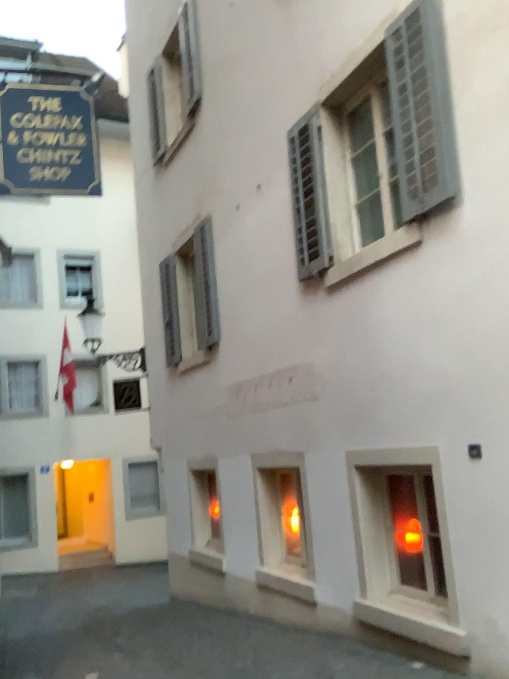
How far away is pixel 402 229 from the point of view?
500 cm

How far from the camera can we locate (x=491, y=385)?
4.29 meters

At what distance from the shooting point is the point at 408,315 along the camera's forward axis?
4.99 metres

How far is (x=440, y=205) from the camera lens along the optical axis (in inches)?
183

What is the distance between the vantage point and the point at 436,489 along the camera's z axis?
4895mm

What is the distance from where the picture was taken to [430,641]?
16.0 ft

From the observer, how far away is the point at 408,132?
4.88 meters

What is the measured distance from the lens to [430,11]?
4687mm

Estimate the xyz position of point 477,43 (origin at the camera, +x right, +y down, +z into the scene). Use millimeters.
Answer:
(1318, -1745, 4352)

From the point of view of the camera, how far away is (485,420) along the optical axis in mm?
4366
